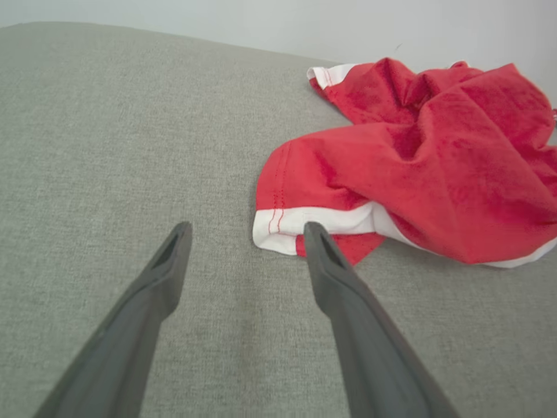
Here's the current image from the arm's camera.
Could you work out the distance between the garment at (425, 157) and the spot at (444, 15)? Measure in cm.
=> 53 centimeters
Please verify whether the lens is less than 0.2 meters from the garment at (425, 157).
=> yes
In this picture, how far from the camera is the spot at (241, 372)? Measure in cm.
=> 13 centimeters
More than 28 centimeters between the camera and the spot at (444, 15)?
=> yes
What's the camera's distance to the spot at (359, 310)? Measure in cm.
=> 7 centimeters
